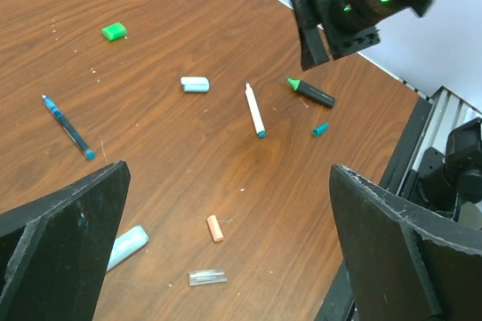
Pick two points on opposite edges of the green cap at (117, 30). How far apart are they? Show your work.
Physical size: about 3.6 cm
Opposite edges: (104, 36), (125, 27)
Size in the image = sqrt((125 - 104)^2 + (36 - 27)^2) = 23 px
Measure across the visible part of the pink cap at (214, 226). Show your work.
Physical size: about 3.3 cm
Opposite edges: (210, 215), (219, 241)
Size in the image = sqrt((219 - 210)^2 + (241 - 215)^2) = 28 px
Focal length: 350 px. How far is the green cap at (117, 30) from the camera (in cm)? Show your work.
Depth = focal length * physical size / size in the image = 350 * 3.6 / 23 = 54.8 cm
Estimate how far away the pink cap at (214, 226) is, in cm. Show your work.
Depth = focal length * physical size / size in the image = 350 * 3.3 / 28 = 41.2 cm
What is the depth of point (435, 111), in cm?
70.1
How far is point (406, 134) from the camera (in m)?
0.642
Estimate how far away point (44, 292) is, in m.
0.086
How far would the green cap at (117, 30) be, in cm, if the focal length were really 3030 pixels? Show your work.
Depth = focal length * physical size / size in the image = 3030 * 3.6 / 23 = 474.3 cm
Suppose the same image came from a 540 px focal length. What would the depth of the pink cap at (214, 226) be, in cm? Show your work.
Depth = focal length * physical size / size in the image = 540 * 3.3 / 28 = 63.6 cm
